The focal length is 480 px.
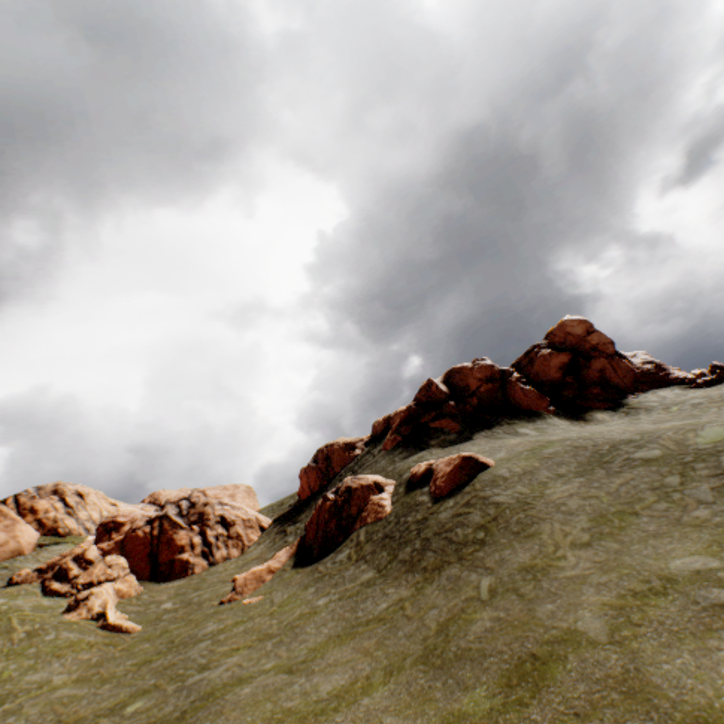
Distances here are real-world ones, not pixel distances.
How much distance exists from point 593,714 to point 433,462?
1610 centimetres

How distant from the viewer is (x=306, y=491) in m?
40.7

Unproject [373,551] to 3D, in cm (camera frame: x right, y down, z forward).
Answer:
(55, 812, 2056)

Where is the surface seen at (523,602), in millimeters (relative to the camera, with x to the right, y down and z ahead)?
(4132, 6148, 12214)

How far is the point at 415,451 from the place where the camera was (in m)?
29.7

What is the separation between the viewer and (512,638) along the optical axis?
36.0 ft

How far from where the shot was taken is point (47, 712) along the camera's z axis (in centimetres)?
1595

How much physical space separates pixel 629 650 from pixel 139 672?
16.6 meters

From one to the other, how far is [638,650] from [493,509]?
28.3ft

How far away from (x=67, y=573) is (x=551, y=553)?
88.1 ft

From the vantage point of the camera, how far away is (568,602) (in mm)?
11540

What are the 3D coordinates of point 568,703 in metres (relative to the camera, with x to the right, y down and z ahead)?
(3.69, 6.12, 8.57)

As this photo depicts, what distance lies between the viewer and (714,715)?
7320 millimetres

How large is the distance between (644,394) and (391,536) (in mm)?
23848

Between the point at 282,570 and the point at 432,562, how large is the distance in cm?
1123

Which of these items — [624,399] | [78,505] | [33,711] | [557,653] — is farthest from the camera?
[78,505]

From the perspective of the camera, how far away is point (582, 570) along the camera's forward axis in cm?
1271

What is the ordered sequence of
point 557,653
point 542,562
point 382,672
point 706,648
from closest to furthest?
point 706,648 → point 557,653 → point 382,672 → point 542,562

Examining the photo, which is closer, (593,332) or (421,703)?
(421,703)

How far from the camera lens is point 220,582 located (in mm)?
28271

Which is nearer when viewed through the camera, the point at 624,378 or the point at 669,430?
the point at 669,430

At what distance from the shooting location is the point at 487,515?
17676 mm

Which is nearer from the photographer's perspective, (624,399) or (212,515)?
(624,399)
